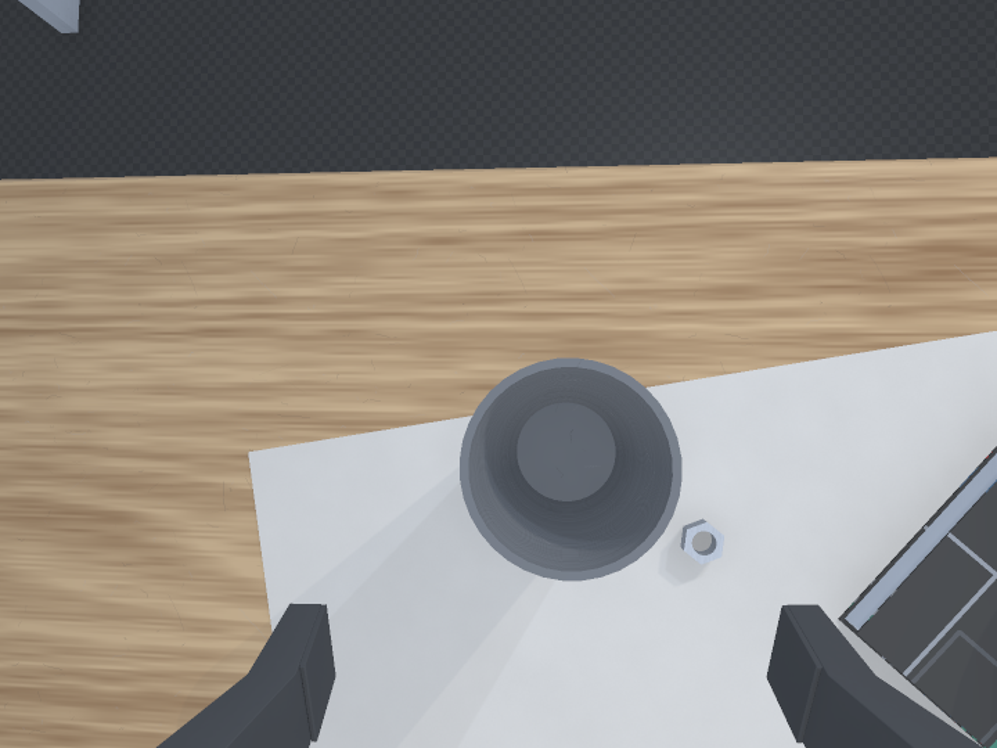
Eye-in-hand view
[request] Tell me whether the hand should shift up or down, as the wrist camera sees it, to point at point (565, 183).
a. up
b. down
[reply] a.
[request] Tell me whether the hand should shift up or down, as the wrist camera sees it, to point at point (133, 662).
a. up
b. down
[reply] b.
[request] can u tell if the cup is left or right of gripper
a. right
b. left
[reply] a.
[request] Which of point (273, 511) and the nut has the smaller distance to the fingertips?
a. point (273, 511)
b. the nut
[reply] b.
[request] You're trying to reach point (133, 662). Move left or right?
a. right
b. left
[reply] b.
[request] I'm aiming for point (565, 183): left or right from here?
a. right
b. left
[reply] a.
